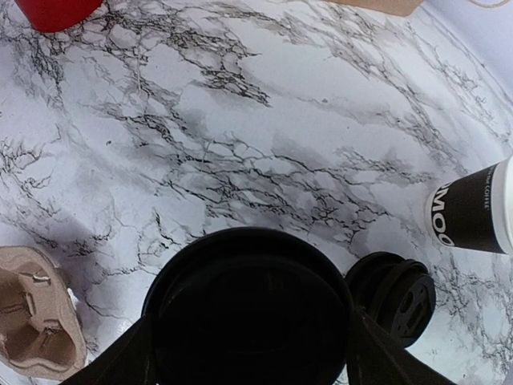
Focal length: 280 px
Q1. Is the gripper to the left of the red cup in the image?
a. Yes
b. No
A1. b.

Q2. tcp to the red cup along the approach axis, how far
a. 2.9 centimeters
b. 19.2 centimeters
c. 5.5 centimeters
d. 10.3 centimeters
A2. b.

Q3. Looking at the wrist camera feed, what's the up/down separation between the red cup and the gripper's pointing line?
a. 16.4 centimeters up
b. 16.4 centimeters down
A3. a.

